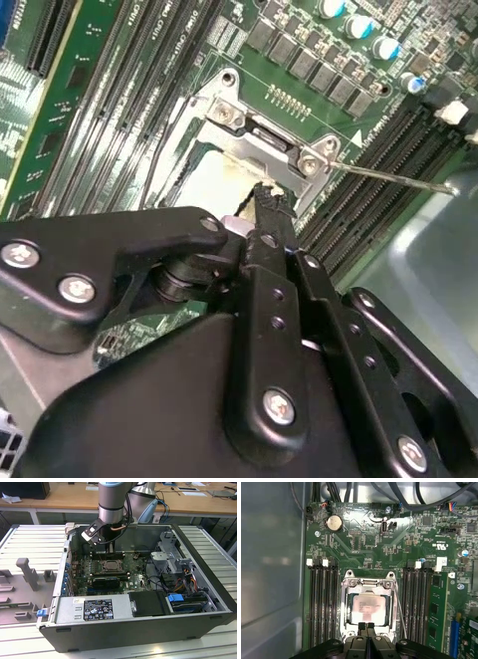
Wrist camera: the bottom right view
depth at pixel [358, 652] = 3.6 inches.
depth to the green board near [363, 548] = 7.8 inches.
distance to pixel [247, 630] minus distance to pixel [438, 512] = -3.3 inches.
